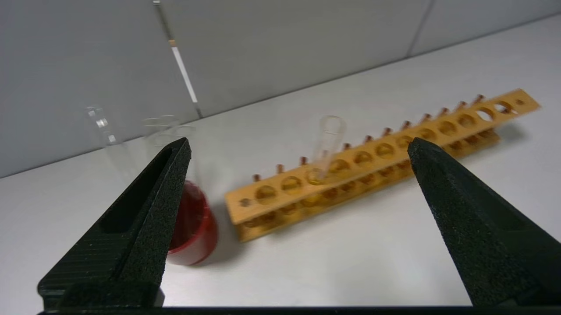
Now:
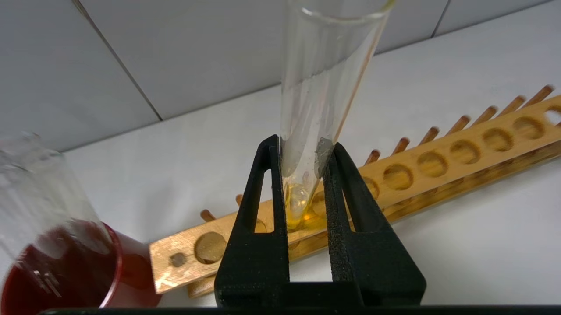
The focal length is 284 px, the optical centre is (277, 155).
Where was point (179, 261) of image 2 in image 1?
[245, 203]
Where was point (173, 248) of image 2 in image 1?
[241, 195]
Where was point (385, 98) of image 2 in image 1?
[372, 103]
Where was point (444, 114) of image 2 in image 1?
[414, 115]
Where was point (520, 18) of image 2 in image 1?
[469, 46]
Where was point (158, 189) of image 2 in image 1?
[205, 169]
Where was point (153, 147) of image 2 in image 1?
[197, 138]
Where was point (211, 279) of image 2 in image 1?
[254, 227]
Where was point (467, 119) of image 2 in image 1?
[428, 116]
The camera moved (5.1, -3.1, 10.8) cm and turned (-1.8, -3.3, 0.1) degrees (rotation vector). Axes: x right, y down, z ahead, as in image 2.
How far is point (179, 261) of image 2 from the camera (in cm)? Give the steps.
In image 1: (245, 203)
Lens distortion: small
Without the rotation = (245, 203) rotated by (1.8, 3.3, -0.1) degrees = (262, 194)
Parallax in x = 262 - 179 = 83 px
Pixels from centre = 262 - 277 = -15 px
Depth = (focal length · move right - pixels from centre · move ahead) / parallax = (284 · 5.1 - (-15) · 10.8) / 83 = (1448.4 - (-162)) / 83 = 1610.4 / 83 = 19.4 cm
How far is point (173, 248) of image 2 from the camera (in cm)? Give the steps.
In image 1: (241, 195)
Lens distortion: small
Without the rotation = (241, 195) rotated by (1.8, 3.3, -0.1) degrees = (258, 186)
Parallax in x = 258 - 173 = 85 px
Pixels from centre = 258 - 277 = -19 px
Depth = (focal length · move right - pixels from centre · move ahead) / parallax = (284 · 5.1 - (-19) · 10.8) / 85 = (1448.4 - (-205.2)) / 85 = 1653.6 / 85 = 19.5 cm
